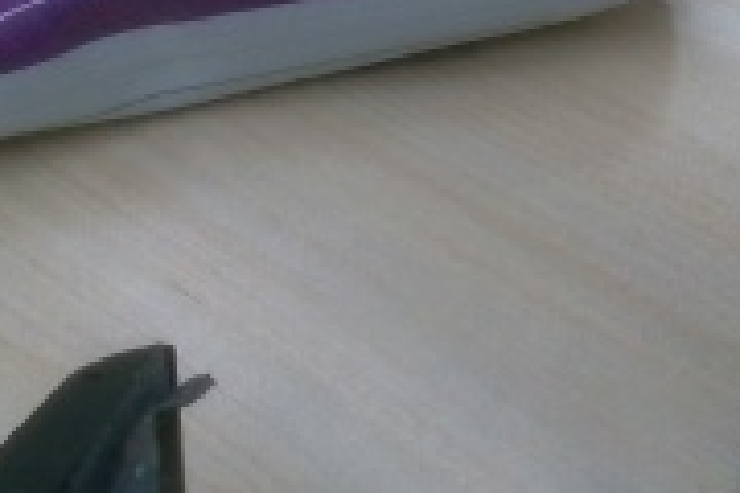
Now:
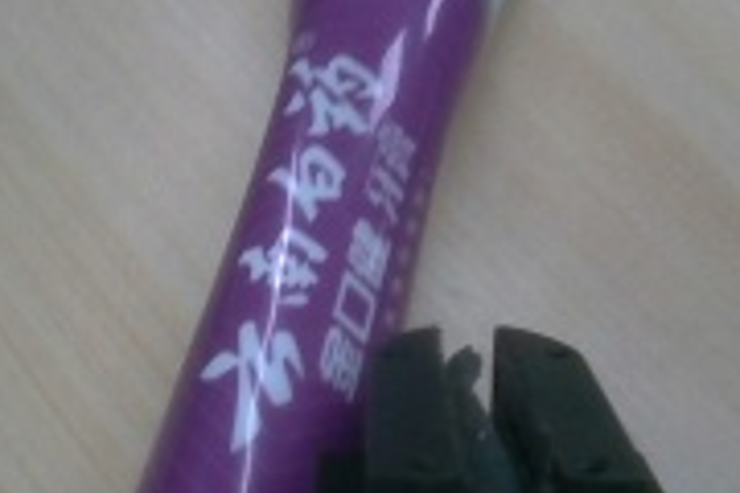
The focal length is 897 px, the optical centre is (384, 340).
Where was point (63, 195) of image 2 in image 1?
out of view
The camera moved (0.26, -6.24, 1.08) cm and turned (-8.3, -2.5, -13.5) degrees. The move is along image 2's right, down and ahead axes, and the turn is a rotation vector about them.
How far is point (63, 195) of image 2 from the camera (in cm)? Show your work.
Match in image 1: out of view, so can't triangulate
Depth ≈ 14.8 cm
